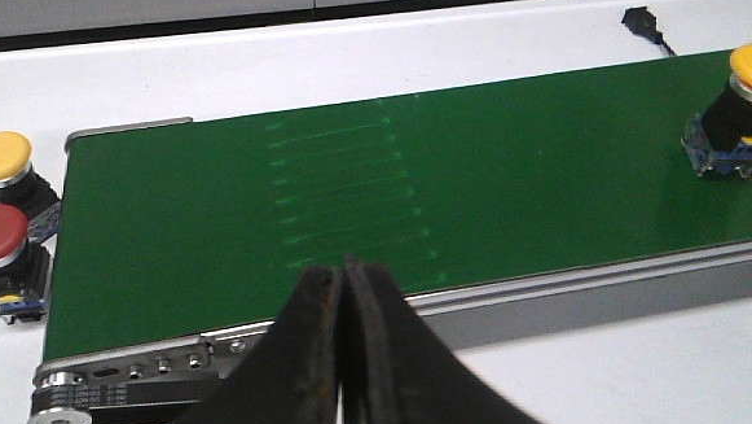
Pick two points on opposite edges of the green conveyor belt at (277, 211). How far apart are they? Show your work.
Real span ≈ 36.8 cm
Endpoints: (58, 250), (678, 142)
Span in pixels = sqrt((678 - 58)^2 + (250 - 142)^2) = 629 px
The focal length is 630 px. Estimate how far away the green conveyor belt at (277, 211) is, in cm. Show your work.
Depth = focal length * real span / span in pixels = 630 * 36.8 / 629 = 36.9 cm
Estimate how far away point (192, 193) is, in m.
0.371
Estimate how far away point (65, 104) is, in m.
0.520
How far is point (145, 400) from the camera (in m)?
0.303
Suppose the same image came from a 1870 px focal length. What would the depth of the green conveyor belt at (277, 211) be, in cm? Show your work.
Depth = focal length * real span / span in pixels = 1870 * 36.8 / 629 = 109.4 cm
